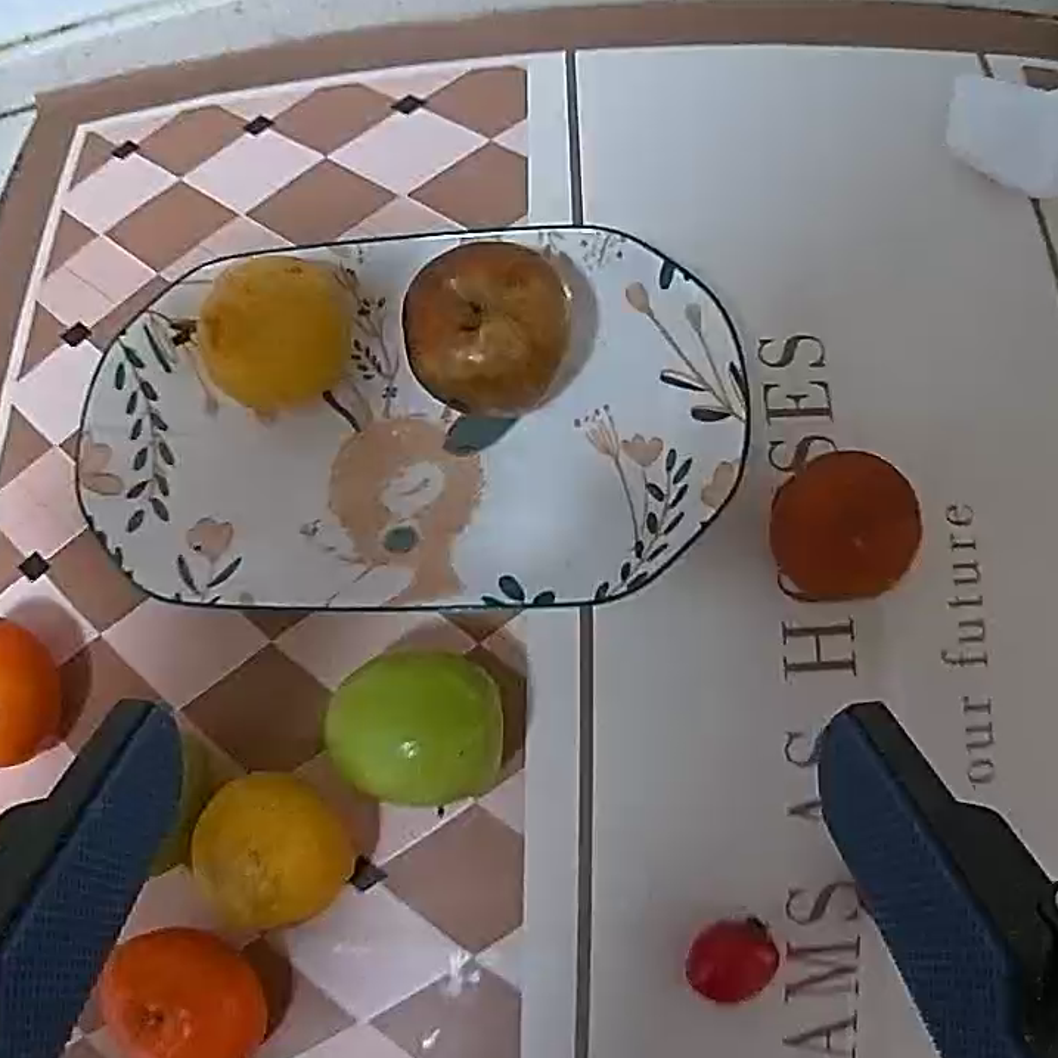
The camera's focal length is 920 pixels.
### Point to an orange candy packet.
not in the image

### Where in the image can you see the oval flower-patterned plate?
(579, 487)

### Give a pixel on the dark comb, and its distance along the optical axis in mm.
no dark comb in view

